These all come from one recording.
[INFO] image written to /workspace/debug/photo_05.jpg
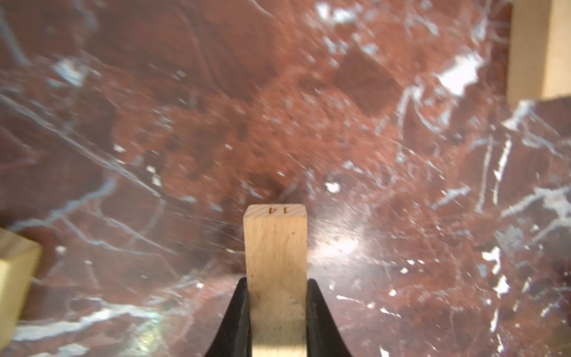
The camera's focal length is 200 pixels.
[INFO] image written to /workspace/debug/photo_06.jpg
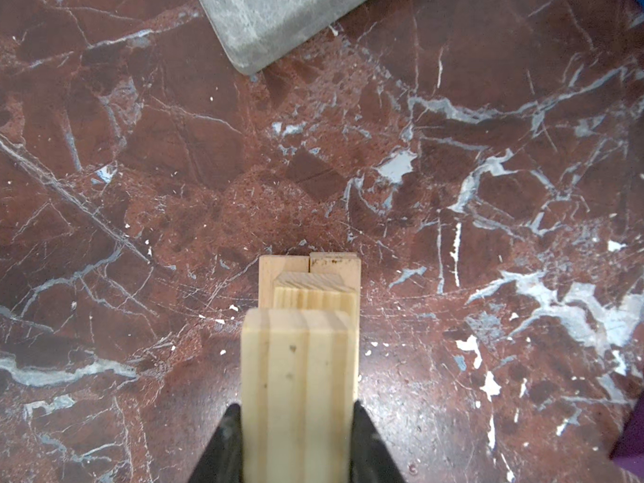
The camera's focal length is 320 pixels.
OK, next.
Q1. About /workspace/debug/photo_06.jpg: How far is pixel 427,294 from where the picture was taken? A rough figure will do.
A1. About 185 mm

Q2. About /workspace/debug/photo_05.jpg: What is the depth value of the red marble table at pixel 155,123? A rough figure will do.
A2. About 90 mm

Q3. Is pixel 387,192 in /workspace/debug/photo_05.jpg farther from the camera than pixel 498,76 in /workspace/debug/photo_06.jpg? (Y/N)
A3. N

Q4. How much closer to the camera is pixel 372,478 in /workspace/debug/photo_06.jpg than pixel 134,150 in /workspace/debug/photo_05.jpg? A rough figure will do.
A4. 23 mm

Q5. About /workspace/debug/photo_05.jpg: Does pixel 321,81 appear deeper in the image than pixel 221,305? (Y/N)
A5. N

